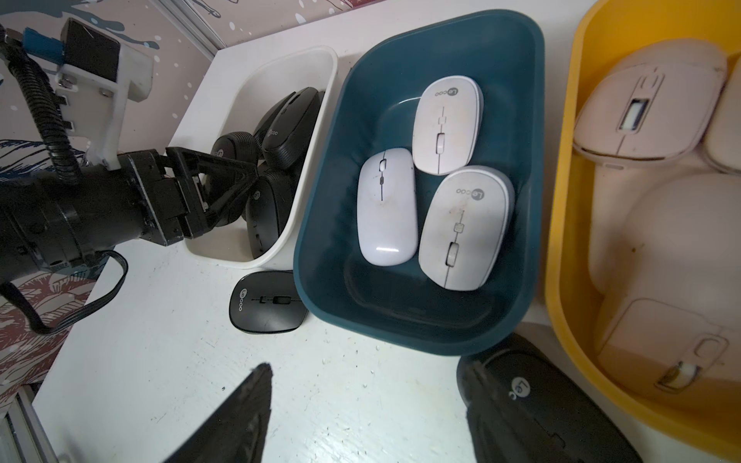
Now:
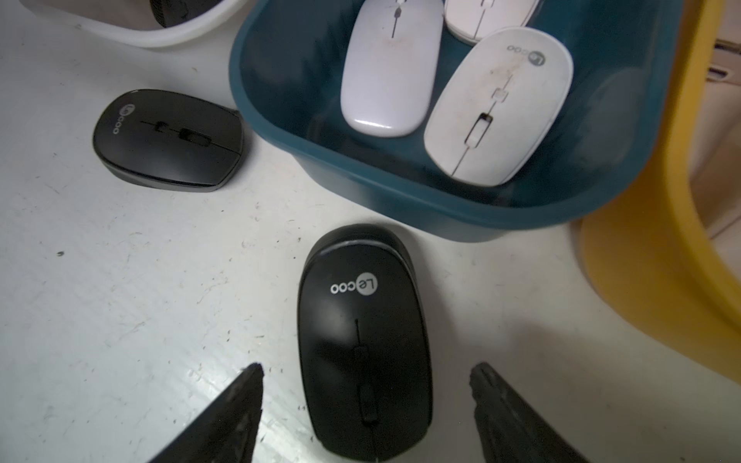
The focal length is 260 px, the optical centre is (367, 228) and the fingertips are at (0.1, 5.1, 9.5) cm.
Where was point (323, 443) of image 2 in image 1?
out of view
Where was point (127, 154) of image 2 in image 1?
[249, 321]
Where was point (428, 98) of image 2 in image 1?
[416, 233]
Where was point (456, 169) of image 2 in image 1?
[445, 283]
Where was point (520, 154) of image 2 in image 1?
[486, 263]
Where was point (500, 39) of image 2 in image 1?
[451, 184]
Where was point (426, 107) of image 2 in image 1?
[416, 237]
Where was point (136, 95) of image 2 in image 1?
[245, 280]
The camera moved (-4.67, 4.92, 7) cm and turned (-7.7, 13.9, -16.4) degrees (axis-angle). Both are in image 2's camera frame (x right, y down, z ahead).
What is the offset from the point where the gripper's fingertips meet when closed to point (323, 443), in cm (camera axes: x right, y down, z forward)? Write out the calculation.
Same point in image 1: out of view, so can't triangulate
Depth by eye ≈ 11.1 cm
Right of the camera ≈ -1.9 cm
Down from the camera ≈ 8.6 cm
From the fingertips = (right, down, depth) - fingertips = (-1.9, 8.6, 11.1) - (0.1, 5.1, 9.5) = (-2.0, 3.5, 1.6) cm
Between the fingers? no
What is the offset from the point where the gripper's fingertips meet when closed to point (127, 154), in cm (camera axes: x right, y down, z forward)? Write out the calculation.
Same point in image 1: (249, 321)
Lens distortion: small, but non-square pixels can throw off triangulation
Depth by eye ≈ 15.2 cm
Right of the camera ≈ -14.1 cm
Down from the camera ≈ -4.1 cm
From the fingertips = (right, down, depth) - fingertips = (-14.1, -4.1, 15.2) - (0.1, 5.1, 9.5) = (-14.2, -9.2, 5.7) cm
Between the fingers? no
